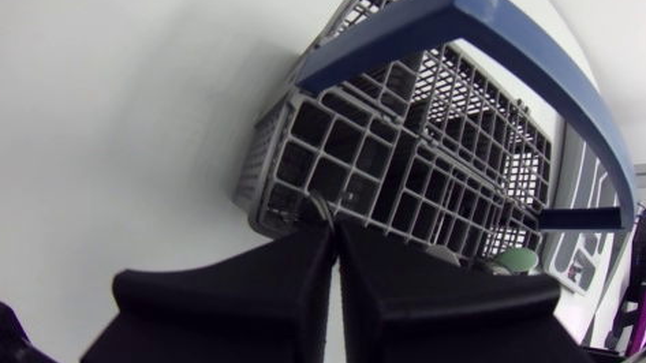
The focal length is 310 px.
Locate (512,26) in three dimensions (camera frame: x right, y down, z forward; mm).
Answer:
(48, -38, 60)

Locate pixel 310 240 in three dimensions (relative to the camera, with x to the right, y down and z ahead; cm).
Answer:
(-0.3, 1.6, 8.4)

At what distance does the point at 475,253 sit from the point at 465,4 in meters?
0.161

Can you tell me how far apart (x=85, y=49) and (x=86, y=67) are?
17 millimetres

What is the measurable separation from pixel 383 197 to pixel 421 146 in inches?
1.34

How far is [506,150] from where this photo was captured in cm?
19.1

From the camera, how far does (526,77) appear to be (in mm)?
67

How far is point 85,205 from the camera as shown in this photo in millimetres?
192

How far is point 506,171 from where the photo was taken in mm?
191

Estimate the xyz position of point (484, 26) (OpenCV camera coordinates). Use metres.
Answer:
(0.038, -0.036, 0.059)

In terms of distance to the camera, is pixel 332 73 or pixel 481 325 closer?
pixel 481 325

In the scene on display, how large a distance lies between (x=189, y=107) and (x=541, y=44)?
232 mm

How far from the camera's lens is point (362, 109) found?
0.143 m

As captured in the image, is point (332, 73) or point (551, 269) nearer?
point (332, 73)

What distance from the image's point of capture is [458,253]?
0.170 m

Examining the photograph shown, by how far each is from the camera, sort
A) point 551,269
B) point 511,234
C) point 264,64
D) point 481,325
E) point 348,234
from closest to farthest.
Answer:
point 481,325 → point 348,234 → point 511,234 → point 264,64 → point 551,269

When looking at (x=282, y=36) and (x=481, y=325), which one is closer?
(x=481, y=325)

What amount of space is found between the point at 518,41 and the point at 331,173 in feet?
0.330

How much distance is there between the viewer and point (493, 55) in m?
0.066

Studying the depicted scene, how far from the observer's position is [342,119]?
139 mm

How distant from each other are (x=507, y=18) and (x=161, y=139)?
0.764 ft

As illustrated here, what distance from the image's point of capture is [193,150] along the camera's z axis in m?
0.226

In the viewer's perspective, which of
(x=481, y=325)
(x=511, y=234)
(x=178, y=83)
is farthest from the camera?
(x=178, y=83)
